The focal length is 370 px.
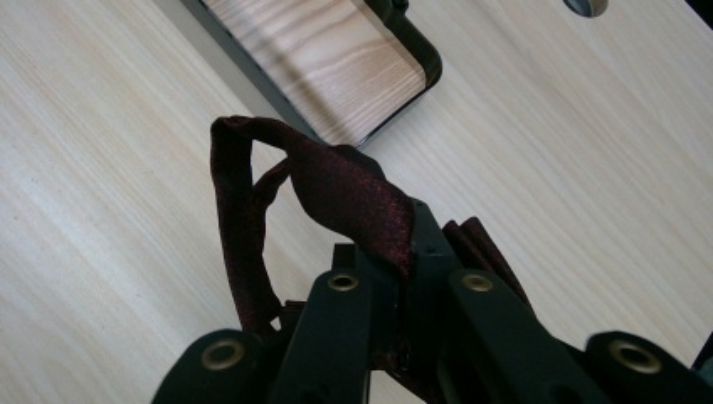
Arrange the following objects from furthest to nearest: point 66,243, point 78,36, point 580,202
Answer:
point 580,202 → point 78,36 → point 66,243

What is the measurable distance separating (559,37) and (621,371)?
0.317 meters

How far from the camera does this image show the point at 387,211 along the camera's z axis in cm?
8.9

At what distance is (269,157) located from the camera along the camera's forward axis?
22.9cm

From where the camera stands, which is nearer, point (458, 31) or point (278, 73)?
point (278, 73)

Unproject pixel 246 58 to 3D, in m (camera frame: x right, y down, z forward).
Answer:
(-0.069, -0.091, 0.231)

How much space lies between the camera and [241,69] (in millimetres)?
235

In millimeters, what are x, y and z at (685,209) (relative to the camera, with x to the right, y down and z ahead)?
(261, 6, 288)

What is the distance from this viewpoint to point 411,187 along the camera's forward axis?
0.243 metres

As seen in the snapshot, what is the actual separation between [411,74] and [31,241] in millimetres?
246

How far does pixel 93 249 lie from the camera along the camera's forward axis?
200 millimetres

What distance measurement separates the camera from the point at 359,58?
24.8 centimetres

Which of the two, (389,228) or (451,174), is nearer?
(389,228)

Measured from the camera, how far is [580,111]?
28.5cm

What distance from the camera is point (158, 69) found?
226 millimetres

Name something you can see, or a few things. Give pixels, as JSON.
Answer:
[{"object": "bow tie", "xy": [353, 194]}]

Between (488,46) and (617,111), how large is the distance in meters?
0.120

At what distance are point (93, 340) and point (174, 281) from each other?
0.159 ft
